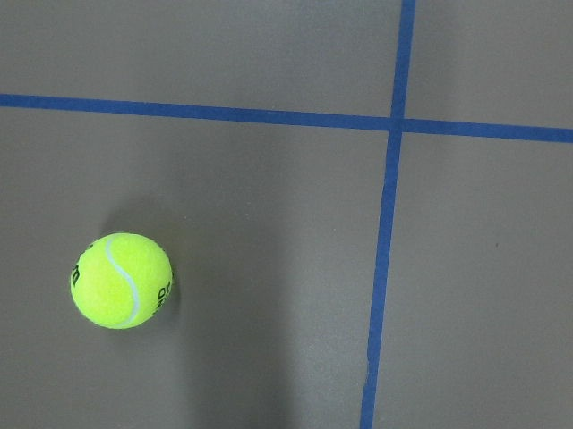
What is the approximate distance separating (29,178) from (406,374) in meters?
0.35

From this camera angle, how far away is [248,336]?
13.28 inches

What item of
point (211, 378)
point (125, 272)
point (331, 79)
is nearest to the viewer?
point (125, 272)

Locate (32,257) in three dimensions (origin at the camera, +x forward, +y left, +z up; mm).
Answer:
(346, 213, -38)

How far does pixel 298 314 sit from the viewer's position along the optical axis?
0.33 meters

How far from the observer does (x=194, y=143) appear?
0.33m

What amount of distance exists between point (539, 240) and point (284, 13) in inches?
10.16

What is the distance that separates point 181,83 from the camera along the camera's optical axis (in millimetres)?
323

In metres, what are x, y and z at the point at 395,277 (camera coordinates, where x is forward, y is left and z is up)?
(0.323, -0.085, -0.051)

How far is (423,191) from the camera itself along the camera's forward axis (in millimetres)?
315

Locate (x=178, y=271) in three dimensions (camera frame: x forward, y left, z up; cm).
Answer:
(33.7, 8.8, -4.8)

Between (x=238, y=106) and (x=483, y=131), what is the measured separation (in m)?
0.18

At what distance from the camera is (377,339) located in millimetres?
329

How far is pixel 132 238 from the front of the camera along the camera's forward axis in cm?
29.7

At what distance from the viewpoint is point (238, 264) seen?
0.33 meters

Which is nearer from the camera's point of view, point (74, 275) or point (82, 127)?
point (74, 275)

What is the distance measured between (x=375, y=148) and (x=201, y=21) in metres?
0.17

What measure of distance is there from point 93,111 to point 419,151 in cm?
25.8

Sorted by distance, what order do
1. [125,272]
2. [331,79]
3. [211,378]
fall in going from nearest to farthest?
[125,272] < [331,79] < [211,378]

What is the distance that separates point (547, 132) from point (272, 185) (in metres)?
0.21

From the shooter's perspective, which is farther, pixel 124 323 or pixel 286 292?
pixel 286 292

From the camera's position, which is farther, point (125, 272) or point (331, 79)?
point (331, 79)

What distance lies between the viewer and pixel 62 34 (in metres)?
0.33
